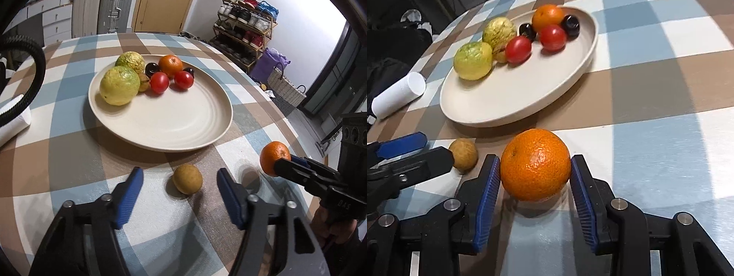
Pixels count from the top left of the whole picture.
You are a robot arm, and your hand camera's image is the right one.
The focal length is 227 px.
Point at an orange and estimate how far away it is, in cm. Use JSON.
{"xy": [535, 164], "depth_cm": 11.0}
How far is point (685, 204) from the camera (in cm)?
10.5
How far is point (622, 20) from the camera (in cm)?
25.6
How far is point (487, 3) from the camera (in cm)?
60.0
